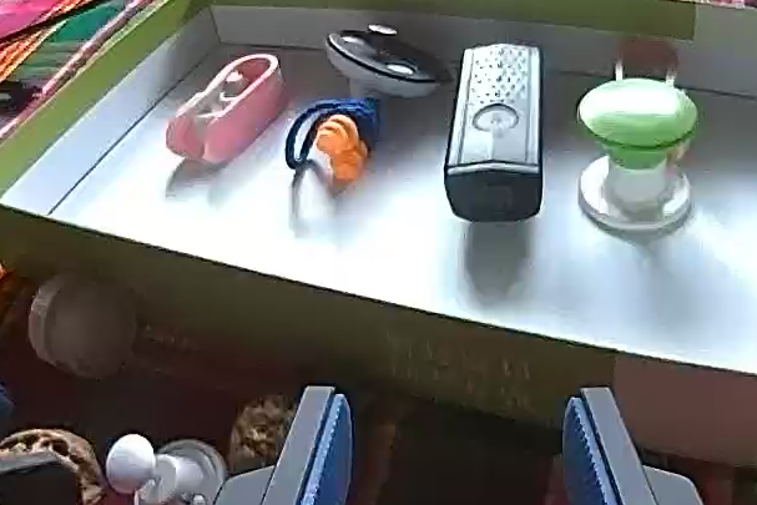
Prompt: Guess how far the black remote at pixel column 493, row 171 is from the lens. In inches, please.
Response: 8.1

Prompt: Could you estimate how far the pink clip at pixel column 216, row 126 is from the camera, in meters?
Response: 0.250

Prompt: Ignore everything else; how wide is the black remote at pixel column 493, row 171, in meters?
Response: 0.026

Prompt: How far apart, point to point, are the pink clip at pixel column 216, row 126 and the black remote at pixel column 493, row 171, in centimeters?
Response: 10.2

